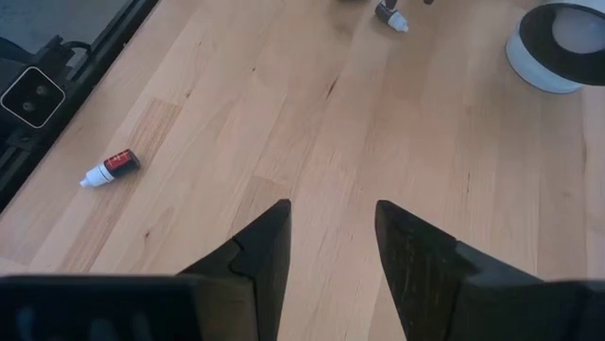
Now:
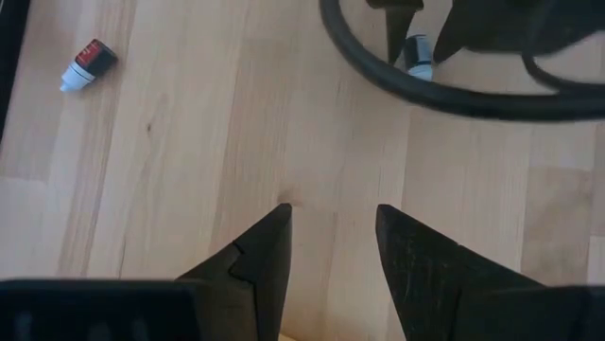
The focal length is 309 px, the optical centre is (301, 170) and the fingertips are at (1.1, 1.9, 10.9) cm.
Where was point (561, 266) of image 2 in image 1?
out of view
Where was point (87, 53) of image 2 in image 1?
[117, 159]
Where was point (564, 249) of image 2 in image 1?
out of view
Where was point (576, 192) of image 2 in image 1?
out of view
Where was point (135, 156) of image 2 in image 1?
[125, 259]
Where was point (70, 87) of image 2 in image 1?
[89, 183]
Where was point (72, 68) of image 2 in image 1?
[98, 168]
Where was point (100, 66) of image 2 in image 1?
[123, 170]
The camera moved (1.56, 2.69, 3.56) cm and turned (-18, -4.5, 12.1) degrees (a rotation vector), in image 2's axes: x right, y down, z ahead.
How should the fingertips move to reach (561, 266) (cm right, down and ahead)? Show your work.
Match in image 1: out of view, so can't triangulate
Estimated depth ≈ 22.4 cm
Right of the camera ≈ 19.0 cm
Down from the camera ≈ 7.0 cm
Offset = (right, down, depth) - fingertips = (19.0, 7.0, 22.4) - (1.1, 1.9, 10.9) = (17.9, 5.1, 11.5) cm
If I closed now, would that point be between the fingertips? no
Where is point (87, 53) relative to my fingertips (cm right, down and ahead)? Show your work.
Match in image 1: (117, 159)
Lens distortion: small
Without the rotation = (117, 159) rotated by (18, 4.5, -12.1) degrees = (133, 98)
Parallax in x = 133 - 87 = 46 px
Pixels from centre = 133 - 301 = -168 px
Depth = (focal length × move right - pixels from centre × move ahead) / parallax = (309 × 1.56 - (-168) × 3.56) / 46 = (482.04 - (-598.08)) / 46 = 1080.12 / 46 = 23.5 cm
Right of the camera ≈ -16.5 cm
Down from the camera ≈ -9.0 cm
Offset = (right, down, depth) - fingertips = (-16.5, -9.0, 23.5) - (1.1, 1.9, 10.9) = (-17.6, -10.9, 12.6) cm
If I closed now, would that point be between the fingertips? no
